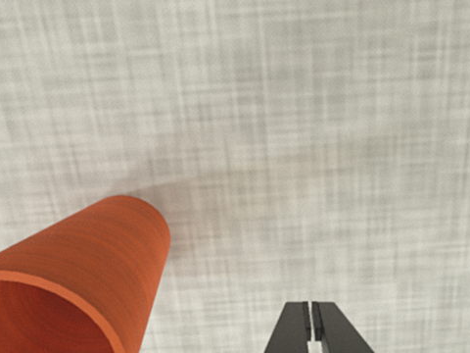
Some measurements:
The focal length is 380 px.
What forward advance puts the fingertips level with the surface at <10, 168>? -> 3 inches.
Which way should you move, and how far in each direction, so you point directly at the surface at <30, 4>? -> 5 inches to the left; 4 inches up.
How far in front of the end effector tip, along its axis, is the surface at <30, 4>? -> 3 inches.
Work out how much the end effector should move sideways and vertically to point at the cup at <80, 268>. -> 3 inches to the left; 1 inch up.
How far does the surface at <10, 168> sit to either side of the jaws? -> 6 inches to the left.
